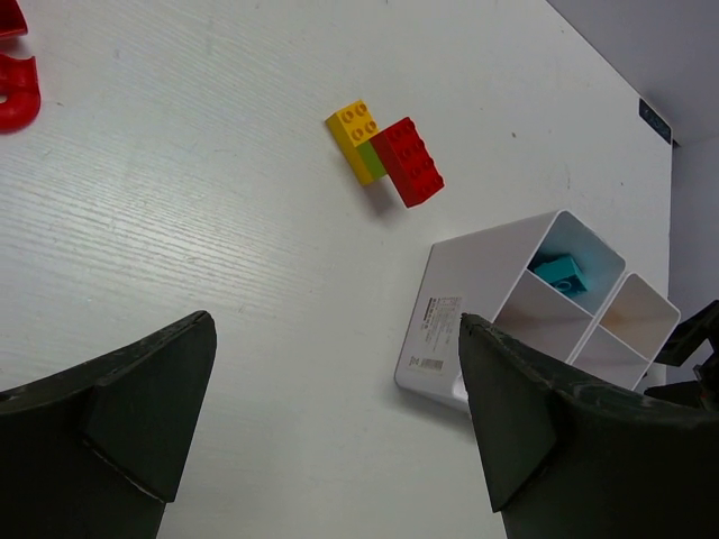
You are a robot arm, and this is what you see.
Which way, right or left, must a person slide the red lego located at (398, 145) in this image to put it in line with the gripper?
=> left
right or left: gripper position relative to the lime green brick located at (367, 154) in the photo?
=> left
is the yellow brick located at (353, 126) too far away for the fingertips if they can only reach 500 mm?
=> nope
